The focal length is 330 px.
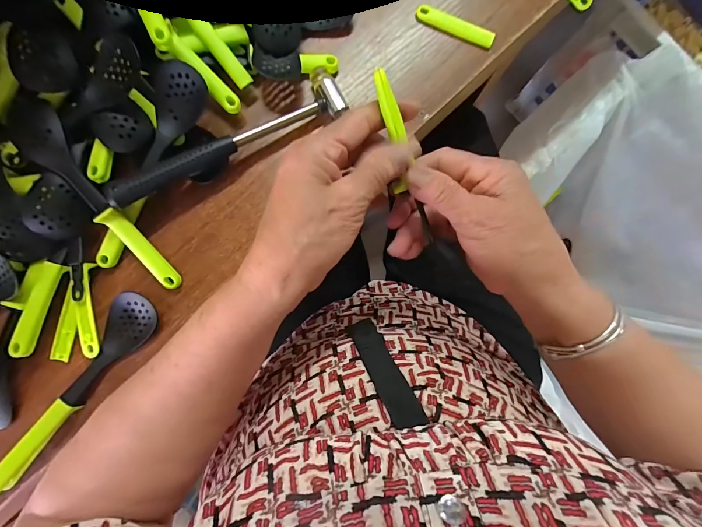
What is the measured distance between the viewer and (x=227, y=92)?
0.278m

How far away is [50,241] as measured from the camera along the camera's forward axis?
27.1 centimetres

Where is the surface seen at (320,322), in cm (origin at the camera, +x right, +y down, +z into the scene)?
(-3.4, 6.5, 36.5)

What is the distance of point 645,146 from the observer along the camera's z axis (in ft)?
2.221

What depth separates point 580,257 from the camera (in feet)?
3.134

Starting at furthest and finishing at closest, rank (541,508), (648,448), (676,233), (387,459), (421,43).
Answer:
(676,233), (421,43), (648,448), (387,459), (541,508)

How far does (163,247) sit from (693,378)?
1.376 feet

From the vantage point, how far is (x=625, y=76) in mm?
579

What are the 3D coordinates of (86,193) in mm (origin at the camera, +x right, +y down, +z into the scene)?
(-208, -55, 258)

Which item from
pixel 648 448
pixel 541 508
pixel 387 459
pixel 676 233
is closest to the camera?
pixel 541 508

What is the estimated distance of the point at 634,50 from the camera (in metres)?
0.663

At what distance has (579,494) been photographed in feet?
0.546

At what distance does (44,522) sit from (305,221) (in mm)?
239

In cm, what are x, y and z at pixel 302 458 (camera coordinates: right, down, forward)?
(-2.9, 11.6, 19.5)

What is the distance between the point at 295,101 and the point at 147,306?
222 millimetres

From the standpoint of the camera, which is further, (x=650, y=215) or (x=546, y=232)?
(x=650, y=215)

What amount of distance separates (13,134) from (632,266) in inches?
43.87

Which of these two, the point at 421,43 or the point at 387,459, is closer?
the point at 387,459

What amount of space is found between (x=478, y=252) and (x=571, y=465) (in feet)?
0.434

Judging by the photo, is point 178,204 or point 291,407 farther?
point 178,204

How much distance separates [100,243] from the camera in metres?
0.275

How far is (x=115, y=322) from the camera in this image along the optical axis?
27.8 cm

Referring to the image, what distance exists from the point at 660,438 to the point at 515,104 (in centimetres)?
103.5
